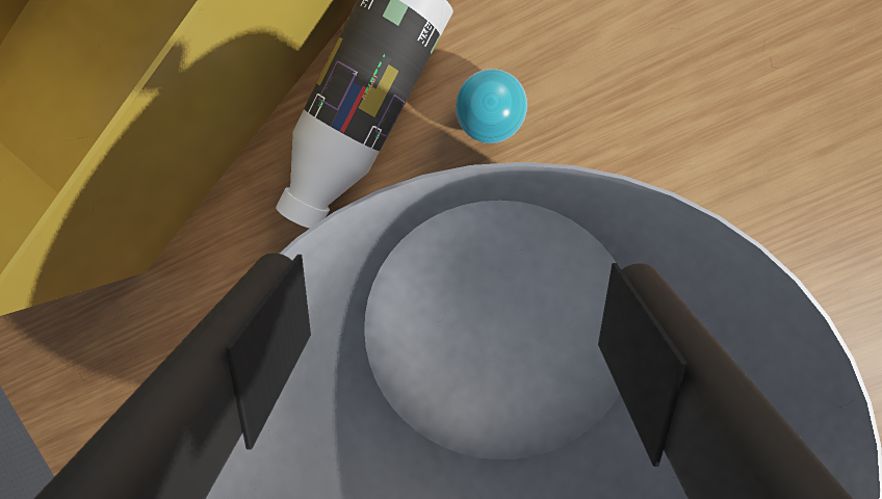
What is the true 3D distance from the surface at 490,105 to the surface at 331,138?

roughly 3.6 inches

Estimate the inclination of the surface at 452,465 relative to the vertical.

roughly 16 deg

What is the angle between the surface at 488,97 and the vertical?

roughly 81 deg

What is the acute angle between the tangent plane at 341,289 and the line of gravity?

roughly 12 deg

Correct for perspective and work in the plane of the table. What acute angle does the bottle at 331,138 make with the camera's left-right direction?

roughly 60 deg

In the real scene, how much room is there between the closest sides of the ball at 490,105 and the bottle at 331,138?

roughly 1.0 inches

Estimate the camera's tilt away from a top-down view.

roughly 11 deg

